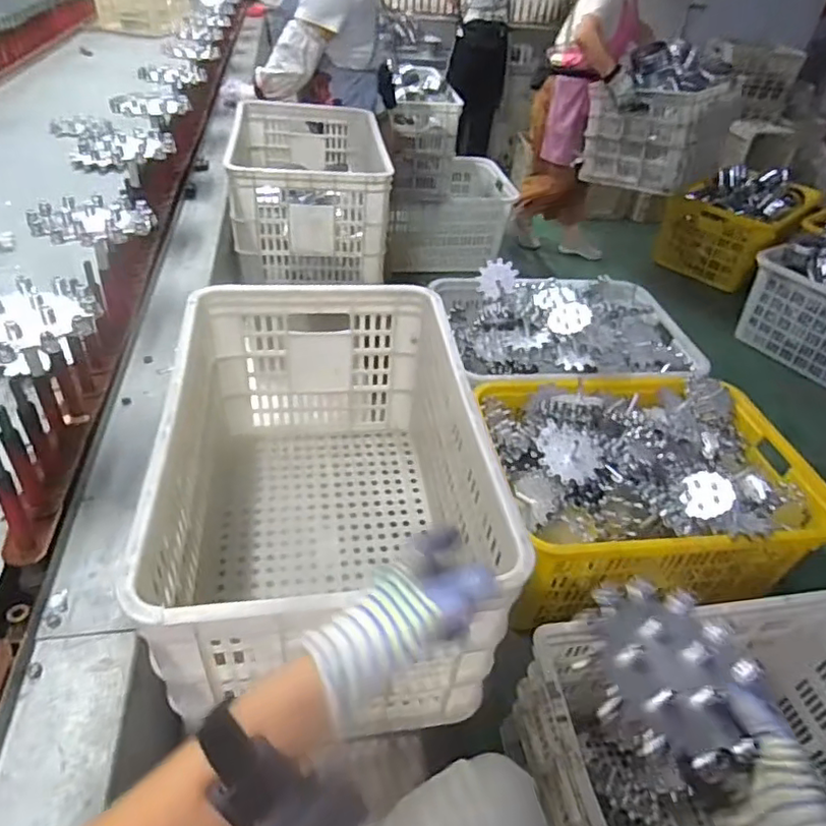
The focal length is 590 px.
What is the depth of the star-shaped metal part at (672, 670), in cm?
46.9
